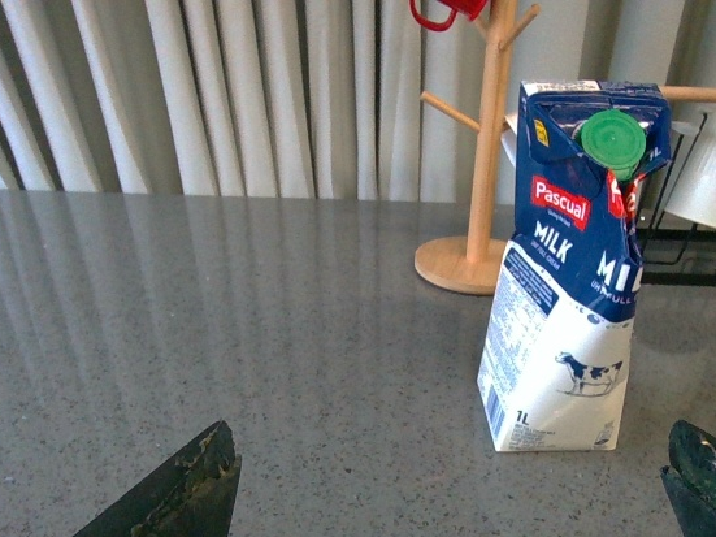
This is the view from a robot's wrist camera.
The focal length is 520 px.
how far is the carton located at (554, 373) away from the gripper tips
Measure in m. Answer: Distance is 0.186 metres.
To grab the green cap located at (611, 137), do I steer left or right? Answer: The green cap located at (611, 137)? right.
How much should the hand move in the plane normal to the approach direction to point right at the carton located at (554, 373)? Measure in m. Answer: Shift 0.074 metres to the right and 0.091 metres down.
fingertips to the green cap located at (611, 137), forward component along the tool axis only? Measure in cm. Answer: 16.9 centimetres along the approach axis.
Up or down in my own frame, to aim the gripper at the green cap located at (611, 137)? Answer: You'd move up.
